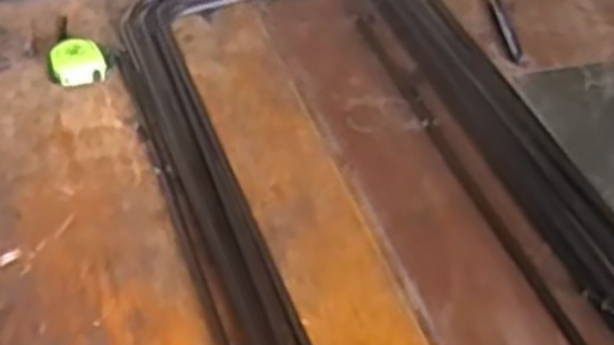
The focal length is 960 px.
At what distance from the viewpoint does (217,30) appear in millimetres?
1246

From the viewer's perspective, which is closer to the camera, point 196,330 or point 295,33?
point 196,330

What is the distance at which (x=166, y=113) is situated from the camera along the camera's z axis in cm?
111.7

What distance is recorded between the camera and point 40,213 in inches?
38.85

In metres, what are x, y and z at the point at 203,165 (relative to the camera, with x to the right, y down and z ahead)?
(-0.114, -0.008, 1.060)

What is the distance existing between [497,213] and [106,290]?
42.4cm

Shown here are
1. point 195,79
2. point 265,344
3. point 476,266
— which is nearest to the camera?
point 265,344

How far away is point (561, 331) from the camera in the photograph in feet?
3.081

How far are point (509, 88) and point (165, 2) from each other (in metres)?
0.444

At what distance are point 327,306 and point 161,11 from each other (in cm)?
48.0

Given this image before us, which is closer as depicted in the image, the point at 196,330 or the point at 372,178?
the point at 196,330

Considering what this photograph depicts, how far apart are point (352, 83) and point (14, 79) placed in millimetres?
408

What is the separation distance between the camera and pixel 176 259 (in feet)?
3.127

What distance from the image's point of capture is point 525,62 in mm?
1271

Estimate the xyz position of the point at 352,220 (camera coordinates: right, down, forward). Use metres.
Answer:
(0.048, 0.051, 1.016)

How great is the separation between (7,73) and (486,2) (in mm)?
666

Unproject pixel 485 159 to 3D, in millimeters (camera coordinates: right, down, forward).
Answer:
(203, -14, 1098)

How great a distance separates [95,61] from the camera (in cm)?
114.6

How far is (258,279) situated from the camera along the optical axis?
934 millimetres

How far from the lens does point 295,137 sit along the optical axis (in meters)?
1.107

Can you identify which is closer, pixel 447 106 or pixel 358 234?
pixel 358 234

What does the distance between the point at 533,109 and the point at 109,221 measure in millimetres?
533

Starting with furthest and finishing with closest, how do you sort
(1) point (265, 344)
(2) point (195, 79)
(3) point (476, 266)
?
(2) point (195, 79), (3) point (476, 266), (1) point (265, 344)
